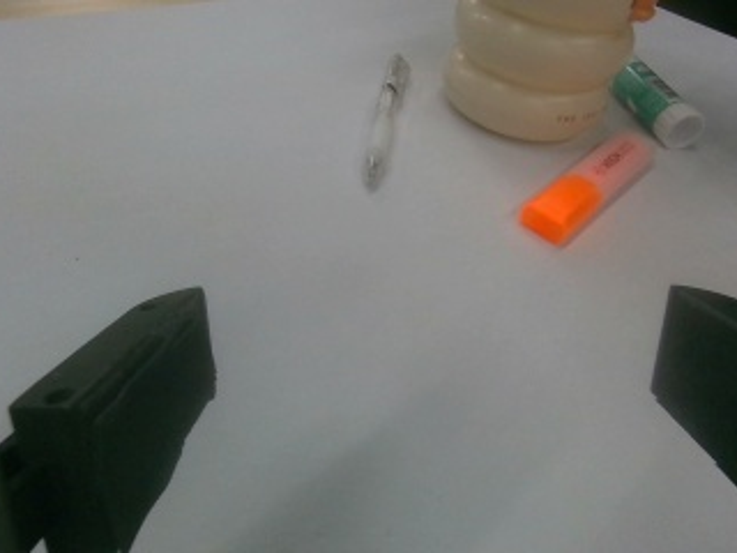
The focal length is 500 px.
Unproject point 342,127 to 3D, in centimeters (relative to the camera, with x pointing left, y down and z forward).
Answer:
(1.4, -8.3, 27.8)

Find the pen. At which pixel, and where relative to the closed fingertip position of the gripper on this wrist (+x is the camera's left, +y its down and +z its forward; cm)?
[383, 118], offset (0.5, -9.8, 17.7)

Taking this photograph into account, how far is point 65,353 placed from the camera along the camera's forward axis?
0.533 feet

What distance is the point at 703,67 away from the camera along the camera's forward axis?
0.418 m

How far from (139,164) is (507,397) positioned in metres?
0.193

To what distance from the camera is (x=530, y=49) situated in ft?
0.821

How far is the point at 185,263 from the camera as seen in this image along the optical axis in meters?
0.196

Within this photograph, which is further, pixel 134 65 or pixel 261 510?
pixel 134 65

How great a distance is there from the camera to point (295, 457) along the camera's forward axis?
0.148 metres

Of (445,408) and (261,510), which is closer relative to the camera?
(261,510)

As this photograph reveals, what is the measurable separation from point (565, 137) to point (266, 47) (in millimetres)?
206

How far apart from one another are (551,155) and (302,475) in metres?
0.227

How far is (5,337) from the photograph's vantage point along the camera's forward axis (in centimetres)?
16.5

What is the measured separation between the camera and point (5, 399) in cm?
15.0

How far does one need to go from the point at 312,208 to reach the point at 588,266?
0.419 feet

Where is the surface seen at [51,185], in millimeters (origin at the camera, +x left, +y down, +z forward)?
(137, -39, 218)

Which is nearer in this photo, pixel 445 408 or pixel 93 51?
pixel 445 408

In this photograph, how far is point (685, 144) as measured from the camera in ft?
1.001
